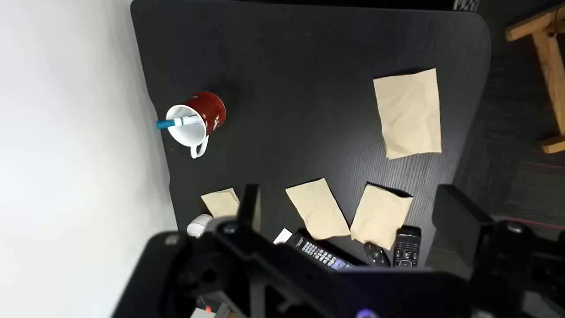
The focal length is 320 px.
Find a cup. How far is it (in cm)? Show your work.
Location: (205, 106)
Opposite edges: (176, 140), (220, 99)
Span in pixels = sqrt((220 - 176)**2 + (140 - 99)**2) = 60 px
Actual span ~ 12.9 cm
Distance from the camera = focal length * actual span / span in pixels = 320 * 12.9 / 60 = 68.8 cm
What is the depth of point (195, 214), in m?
0.922
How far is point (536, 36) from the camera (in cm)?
121.7
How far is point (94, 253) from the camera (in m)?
0.802
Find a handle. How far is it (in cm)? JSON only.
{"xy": [195, 155], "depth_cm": 74.2}
